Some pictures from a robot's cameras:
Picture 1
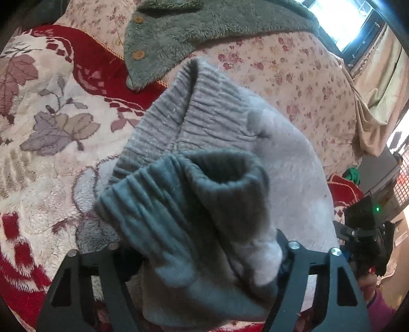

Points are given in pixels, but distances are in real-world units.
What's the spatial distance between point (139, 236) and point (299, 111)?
Around 56.4cm
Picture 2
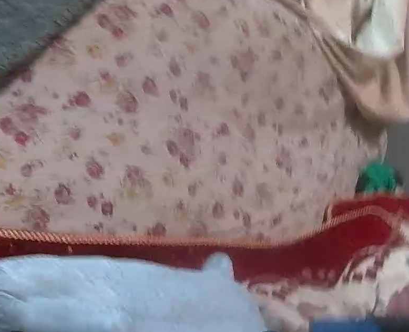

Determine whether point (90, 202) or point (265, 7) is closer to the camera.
Point (90, 202)
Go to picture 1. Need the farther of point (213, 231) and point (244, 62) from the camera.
Point (244, 62)
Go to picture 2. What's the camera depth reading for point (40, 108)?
Around 42.3cm
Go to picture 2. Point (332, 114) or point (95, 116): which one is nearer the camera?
Point (95, 116)
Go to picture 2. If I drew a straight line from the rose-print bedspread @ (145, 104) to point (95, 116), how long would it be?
Around 8.5cm
